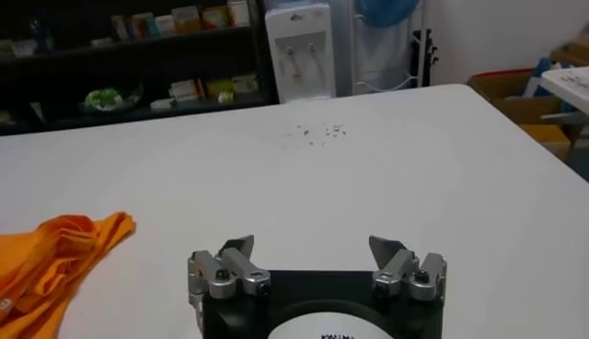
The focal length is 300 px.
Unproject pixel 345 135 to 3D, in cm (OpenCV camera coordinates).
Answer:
(8.3, -6.1, 52.4)

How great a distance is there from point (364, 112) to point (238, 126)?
25.6 cm

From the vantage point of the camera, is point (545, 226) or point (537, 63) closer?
point (545, 226)

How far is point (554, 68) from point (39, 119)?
2.838m

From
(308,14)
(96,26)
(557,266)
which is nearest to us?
(557,266)

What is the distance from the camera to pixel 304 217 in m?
0.373

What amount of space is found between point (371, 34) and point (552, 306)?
1.756 m

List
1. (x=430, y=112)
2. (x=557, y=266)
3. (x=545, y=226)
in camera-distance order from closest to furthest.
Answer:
(x=557, y=266) → (x=545, y=226) → (x=430, y=112)

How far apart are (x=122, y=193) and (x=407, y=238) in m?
0.426

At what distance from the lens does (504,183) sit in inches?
14.47

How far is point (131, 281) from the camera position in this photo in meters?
0.328

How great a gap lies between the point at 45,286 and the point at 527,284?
0.474 meters

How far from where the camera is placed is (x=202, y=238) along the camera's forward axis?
0.369 m

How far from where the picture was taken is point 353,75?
5.304ft

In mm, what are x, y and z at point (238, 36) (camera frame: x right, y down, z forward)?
(-342, -775, 1735)

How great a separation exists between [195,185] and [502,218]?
1.335 feet

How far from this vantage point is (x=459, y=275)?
278 mm

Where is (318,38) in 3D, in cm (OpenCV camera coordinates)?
(9.8, -61.9, 140.7)

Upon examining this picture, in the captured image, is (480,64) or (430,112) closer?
(430,112)

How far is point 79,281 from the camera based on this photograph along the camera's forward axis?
0.338 meters

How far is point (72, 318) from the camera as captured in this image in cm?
30.0

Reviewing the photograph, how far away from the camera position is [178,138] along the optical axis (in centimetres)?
61.8

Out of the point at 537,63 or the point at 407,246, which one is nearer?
the point at 407,246
